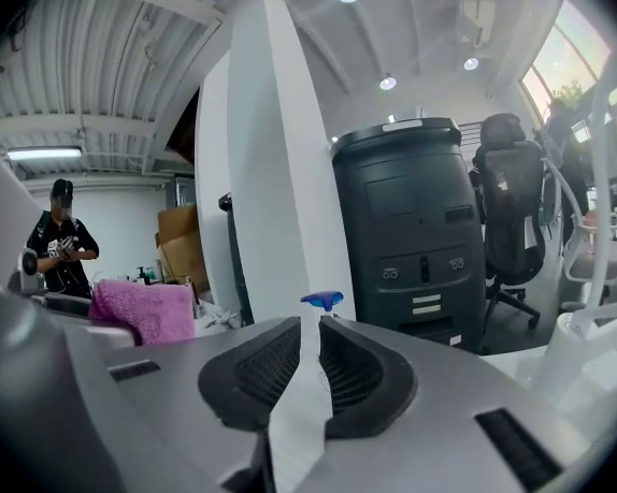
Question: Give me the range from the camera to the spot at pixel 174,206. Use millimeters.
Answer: 1526 millimeters from the camera.

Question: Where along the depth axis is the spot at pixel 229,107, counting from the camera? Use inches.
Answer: The depth is 14.3 inches.

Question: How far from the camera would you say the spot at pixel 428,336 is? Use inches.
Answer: About 18.6 inches.

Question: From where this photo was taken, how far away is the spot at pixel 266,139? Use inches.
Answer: The camera is 12.2 inches from the spot at pixel 266,139.

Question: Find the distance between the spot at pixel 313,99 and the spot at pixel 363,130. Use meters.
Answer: 0.214 meters or so.

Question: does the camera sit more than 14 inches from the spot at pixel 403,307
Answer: Yep

